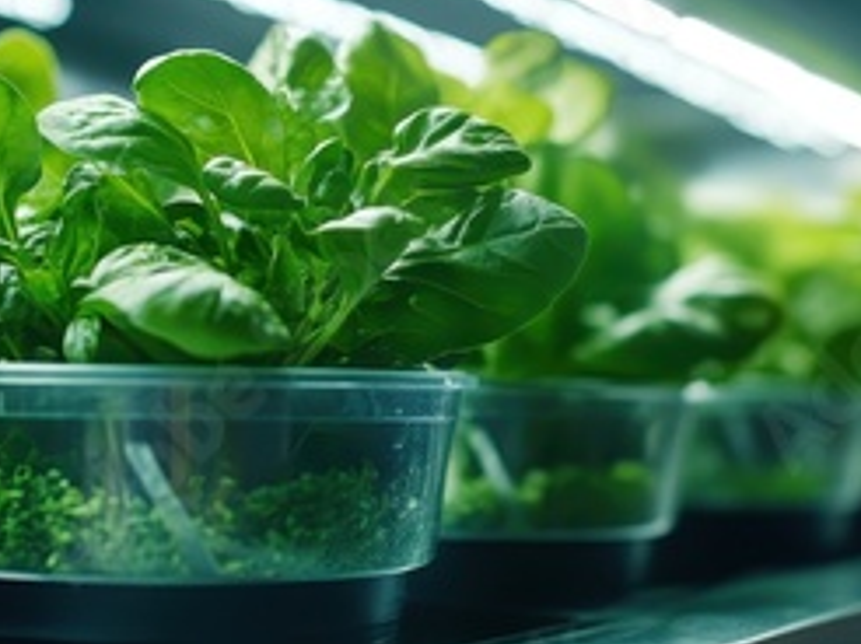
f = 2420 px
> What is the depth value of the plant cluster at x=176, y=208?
55.2 cm
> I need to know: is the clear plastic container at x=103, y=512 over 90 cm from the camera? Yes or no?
no
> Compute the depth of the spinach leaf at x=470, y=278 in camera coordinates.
54.5 cm
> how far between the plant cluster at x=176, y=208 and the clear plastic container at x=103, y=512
7.4 cm
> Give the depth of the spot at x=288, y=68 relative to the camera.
59.1 cm
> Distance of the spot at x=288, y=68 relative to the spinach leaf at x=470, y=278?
8.1 cm
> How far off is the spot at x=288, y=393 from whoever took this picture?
53.0 cm
